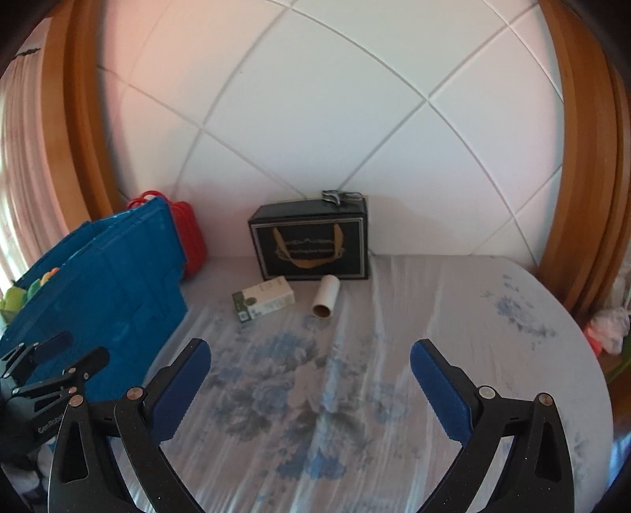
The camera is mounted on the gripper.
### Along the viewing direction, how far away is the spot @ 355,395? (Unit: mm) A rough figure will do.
338

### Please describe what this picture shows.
The picture shows black robotic grippers in front of a table with a floral covering, on which there are a blue container, a black box or bag with gold-coloured handles, a small white and green box, and a small white cylinder, with a white quilted-pattern wall and wooden trim behind.

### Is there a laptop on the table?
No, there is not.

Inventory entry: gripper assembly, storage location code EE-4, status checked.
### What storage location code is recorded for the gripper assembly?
The recorded storage location code is EE-4.

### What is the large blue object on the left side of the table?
A plastic basket or bin.

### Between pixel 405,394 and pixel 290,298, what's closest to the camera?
pixel 405,394

